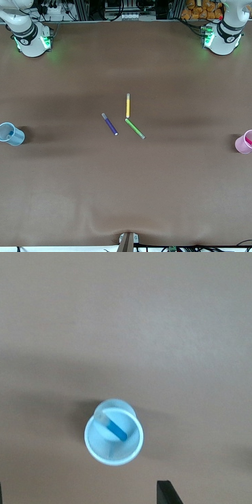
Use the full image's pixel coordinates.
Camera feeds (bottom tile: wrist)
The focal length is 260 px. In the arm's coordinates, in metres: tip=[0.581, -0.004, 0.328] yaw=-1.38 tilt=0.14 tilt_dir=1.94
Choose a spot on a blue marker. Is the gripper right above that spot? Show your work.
Blue marker: at (117, 426)
Where the gripper would land: (109, 407)
Error right in the image ≈ 0.008 m
Error up in the image ≈ -0.053 m
Image right, in the arm's axes = (cos(yaw), sin(yaw)) = (cos(-1.38), sin(-1.38)) = (0.190, -0.982)
Image up, in the arm's axes = (-sin(yaw), cos(yaw)) = (0.982, 0.190)
Move = error right × image right + error up × image up = 0.008 × (0.190, -0.982) + (-0.053) × (0.982, 0.190) = (-0.051, -0.018) m
Goal = tip + move = (0.581, -0.004) + (-0.051, -0.018) = (0.530, -0.022) m
Distance to move = √((-0.051)² + (-0.018)²) = 0.054 m
Lined up (within 0.02 m)? 0.054 ≥ 0.02, so no
